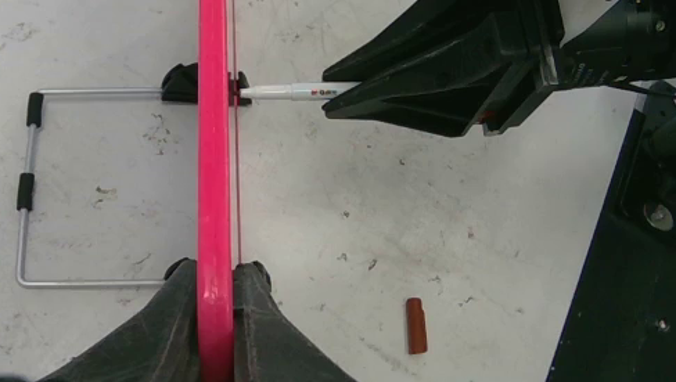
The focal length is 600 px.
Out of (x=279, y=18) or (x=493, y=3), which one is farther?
(x=279, y=18)

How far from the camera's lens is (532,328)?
488 millimetres

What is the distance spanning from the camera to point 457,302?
0.47 metres

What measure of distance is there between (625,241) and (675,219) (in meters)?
0.07

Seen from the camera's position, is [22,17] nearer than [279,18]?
Yes

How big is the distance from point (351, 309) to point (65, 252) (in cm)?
20.6

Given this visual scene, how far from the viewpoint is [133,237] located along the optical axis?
1.328ft

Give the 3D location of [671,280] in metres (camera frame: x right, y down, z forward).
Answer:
(0.282, 0.078, 0.561)

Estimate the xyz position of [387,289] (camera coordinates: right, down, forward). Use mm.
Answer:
(35, 74, 458)

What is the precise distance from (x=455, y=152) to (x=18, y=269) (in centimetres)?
36.7

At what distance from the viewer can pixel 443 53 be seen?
0.974 feet

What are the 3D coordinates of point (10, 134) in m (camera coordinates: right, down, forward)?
(-0.238, -0.041, 0.406)

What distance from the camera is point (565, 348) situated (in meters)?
0.49

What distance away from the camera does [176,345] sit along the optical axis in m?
0.09

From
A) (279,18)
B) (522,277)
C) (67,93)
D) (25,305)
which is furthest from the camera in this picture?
(279,18)

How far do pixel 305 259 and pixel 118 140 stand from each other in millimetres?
167

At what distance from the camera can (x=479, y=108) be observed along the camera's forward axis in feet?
1.04

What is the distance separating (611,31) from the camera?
29.0cm

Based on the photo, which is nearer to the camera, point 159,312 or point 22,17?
point 159,312

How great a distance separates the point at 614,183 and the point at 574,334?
16.8cm

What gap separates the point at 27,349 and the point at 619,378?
0.44 meters

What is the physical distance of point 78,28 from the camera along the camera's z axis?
469 mm

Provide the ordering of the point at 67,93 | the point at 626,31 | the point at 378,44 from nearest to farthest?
the point at 626,31
the point at 378,44
the point at 67,93
